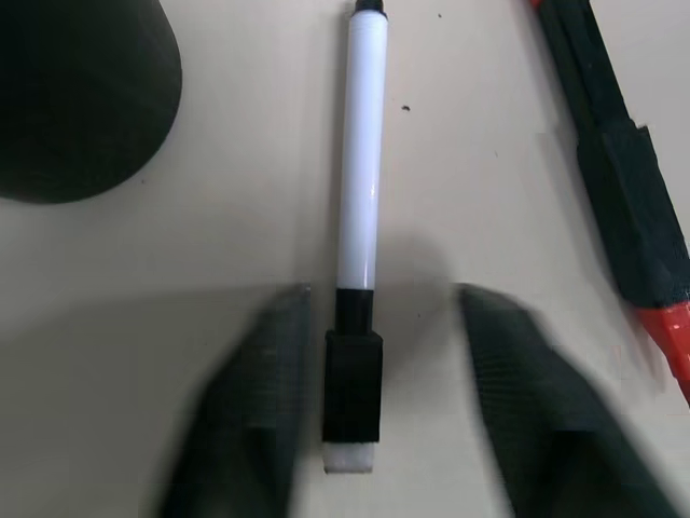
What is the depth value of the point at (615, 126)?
0.104 m
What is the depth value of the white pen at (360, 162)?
0.101 m
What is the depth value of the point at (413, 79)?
0.113 m
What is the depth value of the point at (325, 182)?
0.110 m
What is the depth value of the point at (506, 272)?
0.111 m
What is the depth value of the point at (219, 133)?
0.110 m
